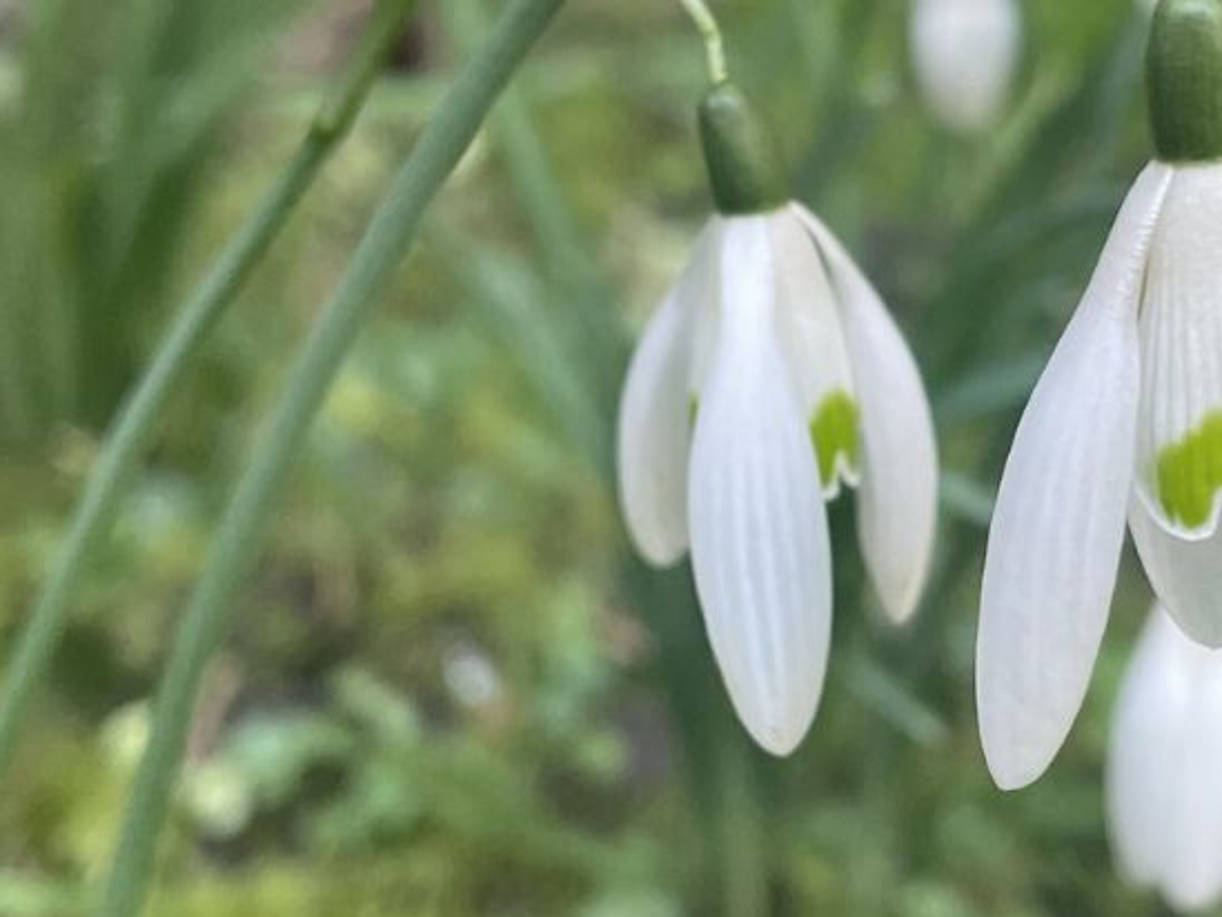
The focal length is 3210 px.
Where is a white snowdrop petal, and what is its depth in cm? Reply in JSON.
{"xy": [1060, 510], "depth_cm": 12.9}
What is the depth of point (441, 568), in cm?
29.9
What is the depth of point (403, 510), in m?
0.31
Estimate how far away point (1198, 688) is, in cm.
19.2
